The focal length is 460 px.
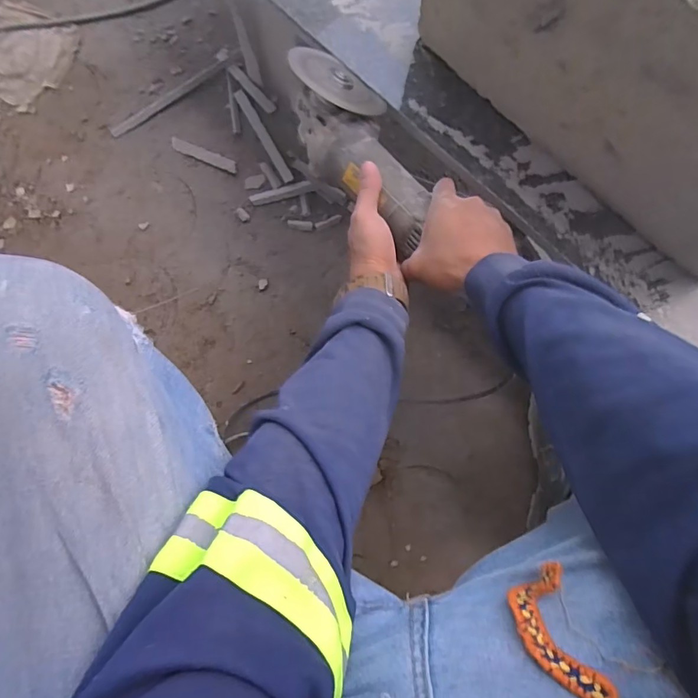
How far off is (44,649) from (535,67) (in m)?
0.519

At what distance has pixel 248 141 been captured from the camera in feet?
2.469

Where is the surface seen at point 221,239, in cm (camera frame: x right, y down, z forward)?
(-20.3, -17.4, 73.1)

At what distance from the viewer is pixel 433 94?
1.569ft

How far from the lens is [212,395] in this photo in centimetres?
69.1

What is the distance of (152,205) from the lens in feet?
2.446

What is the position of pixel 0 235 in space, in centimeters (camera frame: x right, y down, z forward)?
(-55.8, -18.1, 73.8)

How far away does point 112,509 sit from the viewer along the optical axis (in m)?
0.218

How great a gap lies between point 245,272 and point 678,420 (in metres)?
0.611

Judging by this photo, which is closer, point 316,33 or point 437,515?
point 316,33

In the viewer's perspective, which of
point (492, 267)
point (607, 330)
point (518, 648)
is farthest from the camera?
point (492, 267)

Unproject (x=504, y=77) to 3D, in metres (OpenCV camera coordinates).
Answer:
(0.146, -0.256, 0.433)

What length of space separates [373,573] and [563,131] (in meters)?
0.579

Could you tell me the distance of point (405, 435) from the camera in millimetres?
678

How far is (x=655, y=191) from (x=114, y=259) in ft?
2.365

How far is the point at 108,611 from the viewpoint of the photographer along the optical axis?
0.701ft

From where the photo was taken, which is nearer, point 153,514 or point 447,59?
point 153,514

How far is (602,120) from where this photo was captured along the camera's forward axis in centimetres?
39.1

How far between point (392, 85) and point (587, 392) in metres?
0.380

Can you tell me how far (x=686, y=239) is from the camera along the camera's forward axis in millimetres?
415

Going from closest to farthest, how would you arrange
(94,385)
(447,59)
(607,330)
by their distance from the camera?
(94,385), (607,330), (447,59)

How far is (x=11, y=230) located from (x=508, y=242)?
76.6cm

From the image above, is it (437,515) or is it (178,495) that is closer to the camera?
(178,495)
